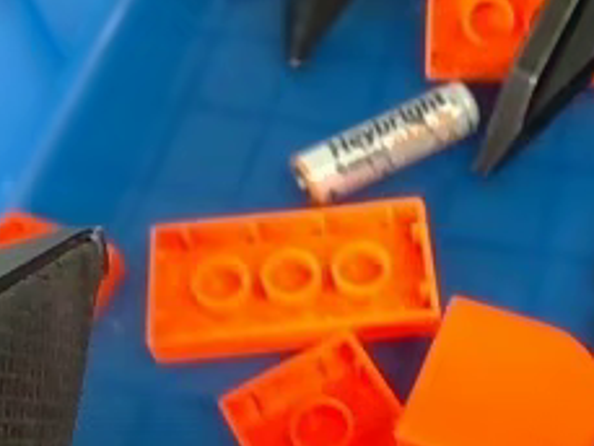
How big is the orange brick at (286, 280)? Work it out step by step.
Real size ≈ 6.0 cm
Endpoints: (149, 296), (432, 264)
Apparent size = √((432 - 149)² + (296 - 264)²) = 285 px
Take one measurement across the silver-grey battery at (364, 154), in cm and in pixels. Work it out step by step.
Real size ≈ 4.5 cm
Endpoints: (302, 184), (475, 102)
Apparent size = √((475 - 302)² + (184 - 102)²) = 191 px
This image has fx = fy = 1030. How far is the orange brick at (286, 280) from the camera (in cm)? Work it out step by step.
Depth = focal length × real size / apparent size = 1030 × 6.0 / 285 = 21.7 cm
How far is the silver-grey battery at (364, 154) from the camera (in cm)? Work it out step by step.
Depth = focal length × real size / apparent size = 1030 × 4.5 / 191 = 24.3 cm
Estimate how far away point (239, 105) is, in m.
0.258
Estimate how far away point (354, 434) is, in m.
0.190
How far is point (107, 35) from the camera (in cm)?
27.2
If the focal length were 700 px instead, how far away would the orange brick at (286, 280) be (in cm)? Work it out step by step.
Depth = focal length × real size / apparent size = 700 × 6.0 / 285 = 14.7 cm
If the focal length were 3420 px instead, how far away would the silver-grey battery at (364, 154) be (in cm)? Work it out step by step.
Depth = focal length × real size / apparent size = 3420 × 4.5 / 191 = 80.6 cm
